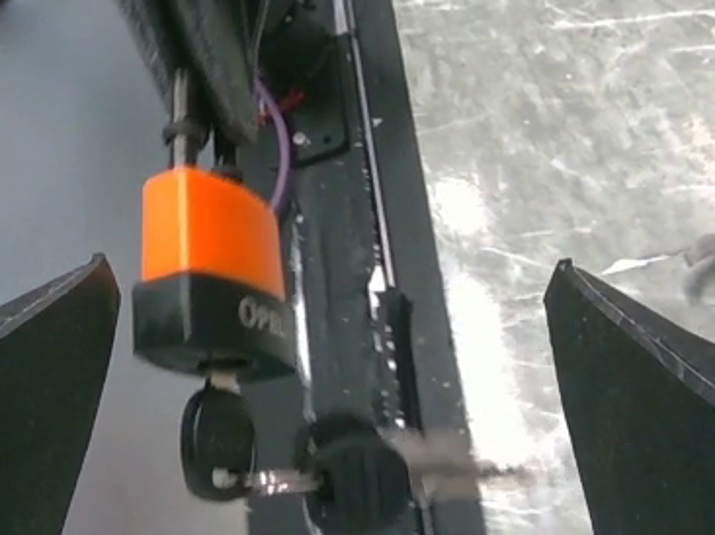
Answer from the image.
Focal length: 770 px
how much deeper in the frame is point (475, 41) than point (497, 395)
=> 10.0 centimetres
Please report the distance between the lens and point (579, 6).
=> 55.2 centimetres
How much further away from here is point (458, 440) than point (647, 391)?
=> 38.2 centimetres
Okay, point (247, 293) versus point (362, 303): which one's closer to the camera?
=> Point (247, 293)
